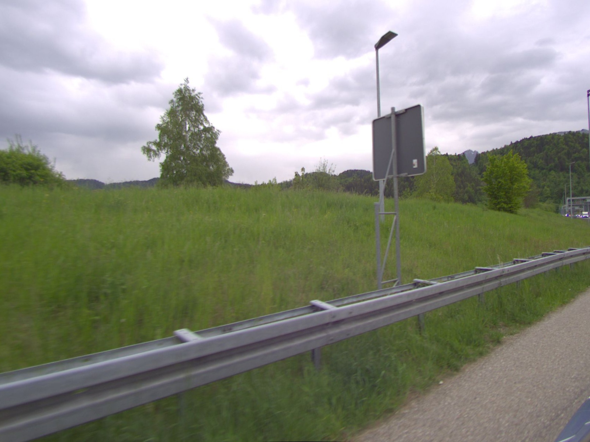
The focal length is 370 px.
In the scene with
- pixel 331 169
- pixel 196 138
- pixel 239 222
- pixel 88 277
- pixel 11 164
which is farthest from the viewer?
pixel 196 138

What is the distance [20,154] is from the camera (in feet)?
50.3

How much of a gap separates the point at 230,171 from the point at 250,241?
146 feet

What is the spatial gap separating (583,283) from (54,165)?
19.3 meters

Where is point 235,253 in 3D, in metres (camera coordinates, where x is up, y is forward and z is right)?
(-0.53, 6.28, -1.00)

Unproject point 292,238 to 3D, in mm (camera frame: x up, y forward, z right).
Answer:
(-371, 7985, -57)

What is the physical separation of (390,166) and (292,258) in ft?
7.59

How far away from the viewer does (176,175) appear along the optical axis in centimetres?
3133

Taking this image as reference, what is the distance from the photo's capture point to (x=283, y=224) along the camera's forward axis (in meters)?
8.08

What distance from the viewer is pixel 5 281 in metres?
3.69

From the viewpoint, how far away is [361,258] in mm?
7540

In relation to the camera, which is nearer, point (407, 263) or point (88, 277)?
point (88, 277)

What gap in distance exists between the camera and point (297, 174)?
29.8 meters

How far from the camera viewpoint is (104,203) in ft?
32.4

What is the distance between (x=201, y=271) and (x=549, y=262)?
280 inches

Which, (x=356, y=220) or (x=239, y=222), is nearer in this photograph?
(x=239, y=222)

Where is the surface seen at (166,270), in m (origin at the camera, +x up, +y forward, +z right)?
(-0.56, 4.38, -1.51)

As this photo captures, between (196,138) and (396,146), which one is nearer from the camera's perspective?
(396,146)

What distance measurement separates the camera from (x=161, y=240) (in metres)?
5.26

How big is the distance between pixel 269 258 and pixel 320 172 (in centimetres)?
2303

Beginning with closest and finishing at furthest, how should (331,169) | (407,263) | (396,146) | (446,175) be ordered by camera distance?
1. (396,146)
2. (407,263)
3. (331,169)
4. (446,175)

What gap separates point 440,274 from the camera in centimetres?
746

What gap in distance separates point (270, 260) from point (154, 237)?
2008 millimetres
